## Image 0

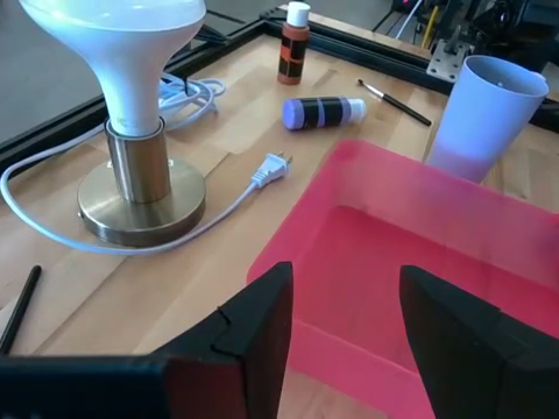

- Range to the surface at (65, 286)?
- 26.8 cm
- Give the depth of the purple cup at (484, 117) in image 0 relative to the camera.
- 32.0 cm
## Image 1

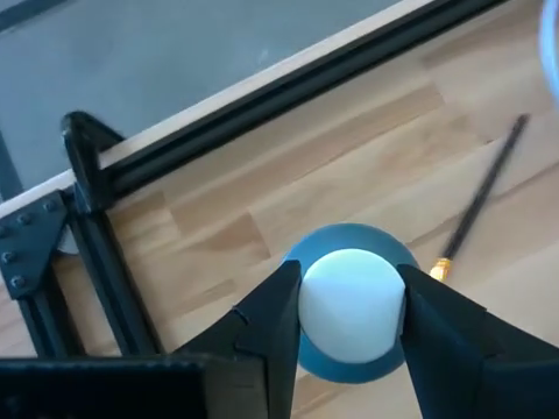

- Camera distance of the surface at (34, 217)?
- 29.1 cm
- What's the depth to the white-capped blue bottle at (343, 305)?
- 9.2 cm
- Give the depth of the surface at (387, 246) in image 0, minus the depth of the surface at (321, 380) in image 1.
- 6.0 cm
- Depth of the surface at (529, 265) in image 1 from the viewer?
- 25.8 cm
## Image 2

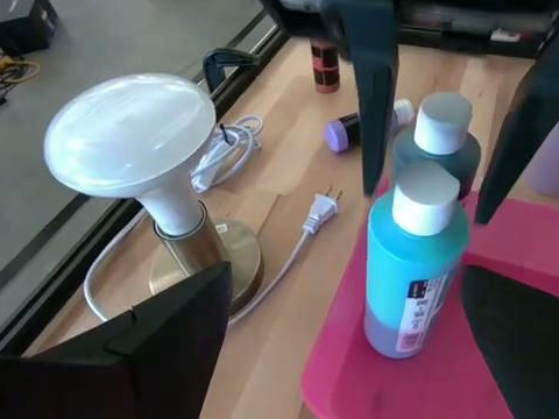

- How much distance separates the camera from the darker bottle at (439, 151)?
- 19.6 cm
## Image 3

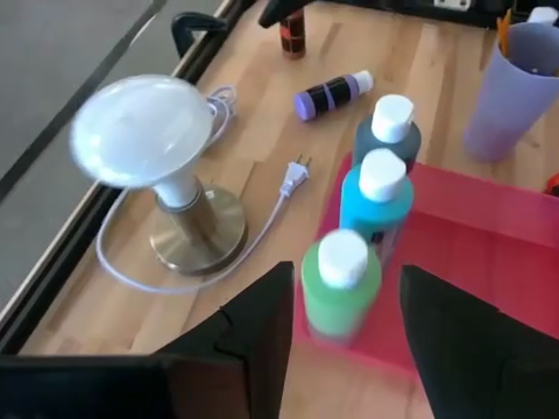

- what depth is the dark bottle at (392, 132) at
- 25.3 cm
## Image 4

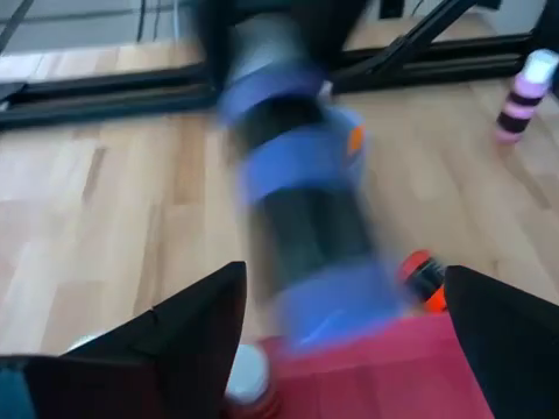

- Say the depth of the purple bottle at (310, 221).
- 8.4 cm
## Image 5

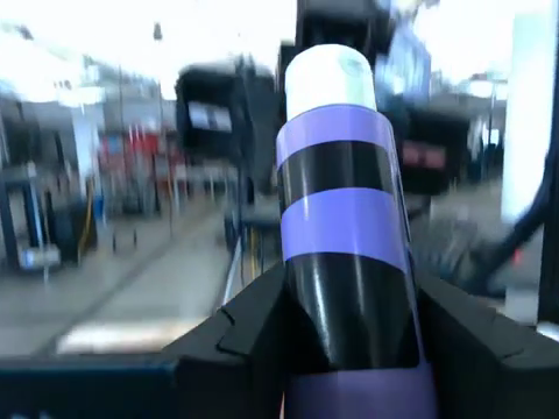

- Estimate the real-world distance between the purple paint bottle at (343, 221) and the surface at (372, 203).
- 0.9 cm
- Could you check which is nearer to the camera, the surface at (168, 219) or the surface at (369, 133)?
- the surface at (369, 133)
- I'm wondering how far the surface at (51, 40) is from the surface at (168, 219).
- 232.5 cm
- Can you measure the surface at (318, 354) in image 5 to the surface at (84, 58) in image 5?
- 511.1 cm
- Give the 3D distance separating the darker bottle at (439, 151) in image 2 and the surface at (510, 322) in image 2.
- 13.4 cm
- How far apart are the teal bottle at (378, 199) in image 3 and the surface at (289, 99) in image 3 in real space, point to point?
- 29.9 cm
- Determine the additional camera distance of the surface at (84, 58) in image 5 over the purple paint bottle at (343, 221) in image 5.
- 429.7 cm
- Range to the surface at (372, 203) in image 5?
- 8.8 cm
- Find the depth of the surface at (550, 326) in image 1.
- 25.0 cm
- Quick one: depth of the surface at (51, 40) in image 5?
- 432.3 cm
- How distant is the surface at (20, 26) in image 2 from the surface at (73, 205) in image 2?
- 173.1 cm
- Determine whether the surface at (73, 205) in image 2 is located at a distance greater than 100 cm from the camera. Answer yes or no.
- yes
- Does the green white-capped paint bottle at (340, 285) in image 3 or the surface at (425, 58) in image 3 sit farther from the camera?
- the surface at (425, 58) in image 3
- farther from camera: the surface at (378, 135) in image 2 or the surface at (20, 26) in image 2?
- the surface at (20, 26) in image 2
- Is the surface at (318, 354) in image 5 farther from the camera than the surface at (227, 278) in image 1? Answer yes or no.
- no
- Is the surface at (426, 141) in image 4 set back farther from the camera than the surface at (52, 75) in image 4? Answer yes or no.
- no
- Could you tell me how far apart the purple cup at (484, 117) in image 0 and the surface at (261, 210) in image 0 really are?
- 21.6 cm
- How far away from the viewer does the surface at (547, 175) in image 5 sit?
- 47.3 cm
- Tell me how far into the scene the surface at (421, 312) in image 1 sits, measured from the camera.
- 8.0 cm
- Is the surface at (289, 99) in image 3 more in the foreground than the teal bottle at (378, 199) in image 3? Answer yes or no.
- no
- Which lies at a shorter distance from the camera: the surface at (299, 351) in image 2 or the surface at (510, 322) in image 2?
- the surface at (510, 322) in image 2
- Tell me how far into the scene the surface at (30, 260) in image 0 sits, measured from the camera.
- 28.0 cm
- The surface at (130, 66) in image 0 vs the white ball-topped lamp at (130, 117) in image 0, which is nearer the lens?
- the surface at (130, 66) in image 0
